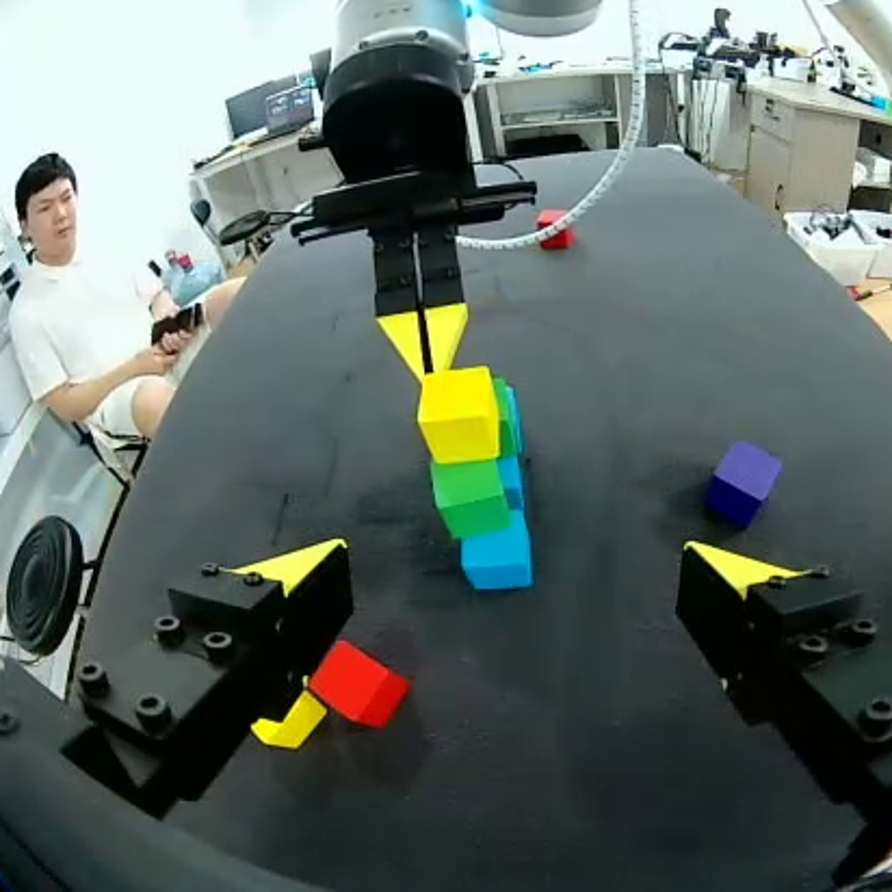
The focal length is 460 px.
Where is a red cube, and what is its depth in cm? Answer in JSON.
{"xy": [353, 685], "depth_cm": 16.1}
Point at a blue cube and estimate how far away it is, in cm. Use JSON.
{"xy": [499, 555], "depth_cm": 20.2}
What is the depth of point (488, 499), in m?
0.193
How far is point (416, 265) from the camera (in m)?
0.232
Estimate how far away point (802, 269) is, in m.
0.392
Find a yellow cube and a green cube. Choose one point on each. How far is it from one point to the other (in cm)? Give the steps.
Yellow cube: at (460, 414), depth ~ 18.8 cm
Green cube: at (470, 492), depth ~ 19.4 cm
Offset in the image plane ~ 3.5 cm
Depth offset = 19.4 - 18.8 = 0.6 cm
Distance = sqrt(offset in the image plane**2 + depth offset**2) = sqrt(3.5**2 + 0.6**2) = 3.6 cm
